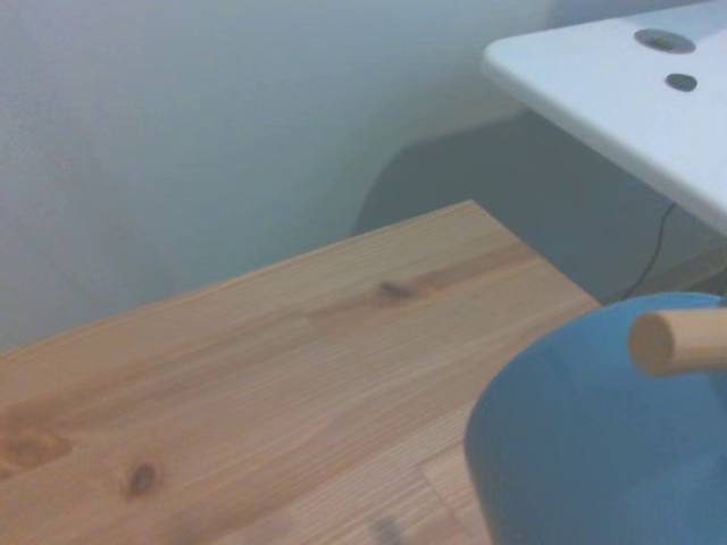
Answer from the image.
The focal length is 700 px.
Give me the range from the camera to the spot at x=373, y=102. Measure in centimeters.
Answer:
83.2
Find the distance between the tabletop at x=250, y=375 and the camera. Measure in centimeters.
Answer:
40.0
